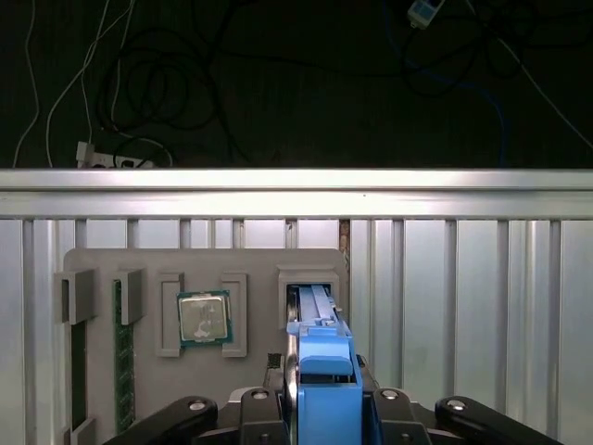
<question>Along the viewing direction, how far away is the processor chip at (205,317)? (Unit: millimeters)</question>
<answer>254</answer>
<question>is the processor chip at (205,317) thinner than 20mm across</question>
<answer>No.</answer>
